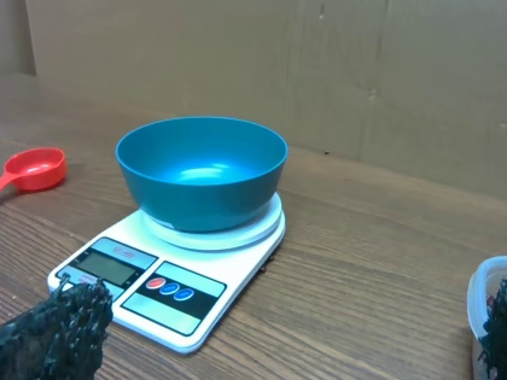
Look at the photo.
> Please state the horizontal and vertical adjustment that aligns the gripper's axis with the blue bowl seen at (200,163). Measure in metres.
To center the blue bowl seen at (200,163) on the tool axis, the gripper moves 0.122 m to the left and 0.122 m down.
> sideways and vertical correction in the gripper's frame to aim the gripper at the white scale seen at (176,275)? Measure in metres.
The gripper should go 0.111 m to the left and 0.160 m down.
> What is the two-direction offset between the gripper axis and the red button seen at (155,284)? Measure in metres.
The alignment correction needed for the red button seen at (155,284) in the gripper's frame is 0.126 m to the left and 0.160 m down.
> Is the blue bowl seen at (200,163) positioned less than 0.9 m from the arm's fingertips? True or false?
True.
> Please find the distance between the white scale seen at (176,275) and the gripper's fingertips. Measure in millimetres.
That's about 276 mm.
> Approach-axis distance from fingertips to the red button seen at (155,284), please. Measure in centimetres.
18.4 cm forward.
